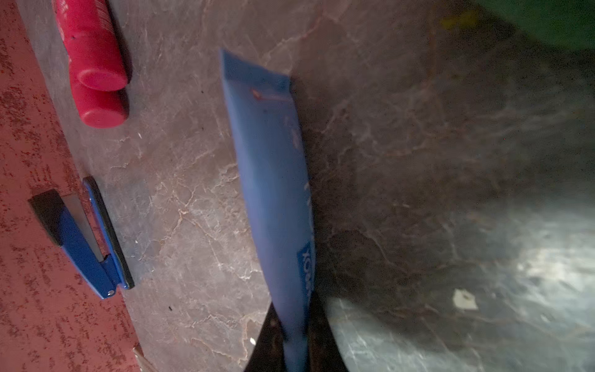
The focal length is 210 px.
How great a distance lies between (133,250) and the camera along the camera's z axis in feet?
0.869

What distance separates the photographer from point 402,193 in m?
0.076

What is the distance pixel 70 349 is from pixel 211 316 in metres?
0.371

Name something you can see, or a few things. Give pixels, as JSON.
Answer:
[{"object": "blue toothpaste tube", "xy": [273, 180]}]

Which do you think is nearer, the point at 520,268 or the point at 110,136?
the point at 520,268

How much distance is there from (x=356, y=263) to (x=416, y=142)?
5.3 centimetres

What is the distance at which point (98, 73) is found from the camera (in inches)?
5.82

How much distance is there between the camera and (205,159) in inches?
5.38

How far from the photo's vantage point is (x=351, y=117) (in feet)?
0.260

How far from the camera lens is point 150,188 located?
0.193 meters

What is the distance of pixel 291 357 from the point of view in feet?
0.245

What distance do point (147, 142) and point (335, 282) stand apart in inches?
7.03

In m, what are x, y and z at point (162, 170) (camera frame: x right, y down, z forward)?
(-0.109, -0.011, 0.172)

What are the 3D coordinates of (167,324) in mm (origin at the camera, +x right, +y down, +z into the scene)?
(-160, 163, 260)

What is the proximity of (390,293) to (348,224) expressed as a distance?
0.031 meters

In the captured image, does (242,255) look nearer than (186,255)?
Yes

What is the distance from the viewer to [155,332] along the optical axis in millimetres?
296

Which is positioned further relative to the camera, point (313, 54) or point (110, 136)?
point (110, 136)
